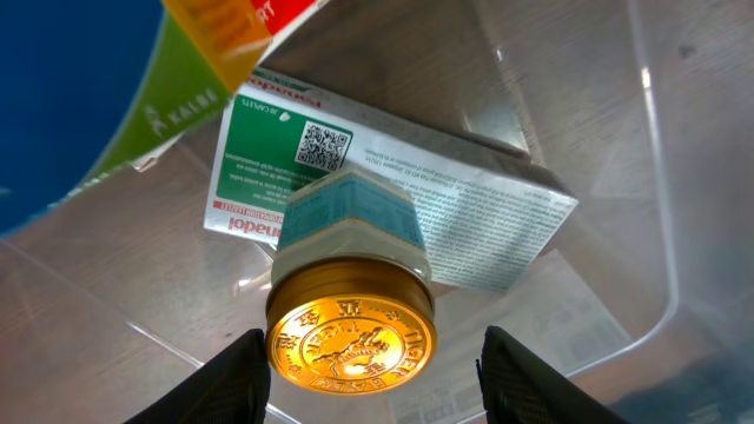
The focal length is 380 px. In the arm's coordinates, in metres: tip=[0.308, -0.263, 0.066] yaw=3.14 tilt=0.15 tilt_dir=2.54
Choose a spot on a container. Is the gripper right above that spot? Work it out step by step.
Container: pixel (351, 336)
Where the gripper would land: (376, 348)
Gap right in the image ≈ -0.006 m
Gap up in the image ≈ 0.010 m
Image right, in the arm's axes = (cos(yaw), sin(yaw)) = (cos(3.14), sin(3.14)) = (-1.000, 0.002)
Image up, in the arm's axes = (-sin(yaw), cos(yaw)) = (-0.002, -1.000)
Move = gap right × image right + gap up × image up = -0.006 × (-1.000, 0.002) + 0.010 × (-0.002, -1.000) = (0.006, -0.010) m
Goal = tip + move = (0.308, -0.263) + (0.006, -0.010) = (0.314, -0.273) m
Length of the move = √(0.006² + (-0.010)²) = 0.012 m
Lined up (within 0.02 m)? 0.012 < 0.02, so yes
